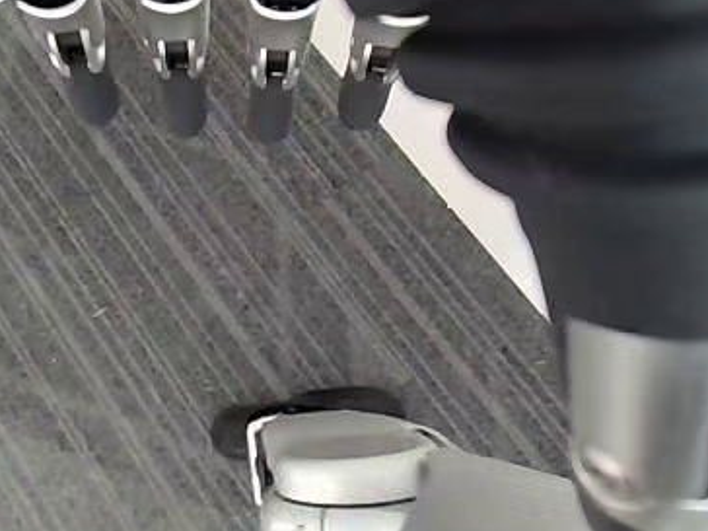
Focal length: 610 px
Distance of the spot at pixel 512,35 relative to the spot at pixel 185,26? Answer in centimeters.
about 12 cm
camera to the spot at pixel 650,296 distance pls
Answer in centimeters.
about 7 cm
Give the 3D distance separating the spot at pixel 477,502 and the spot at pixel 148,259. Answer in centimeters.
about 55 cm
Can you tell me whether the spot at pixel 185,26 or the spot at pixel 588,34 is closer to the camera?
the spot at pixel 588,34
What is the distance between the camera and the spot at pixel 148,259? Answer in centimeters.
about 64 cm
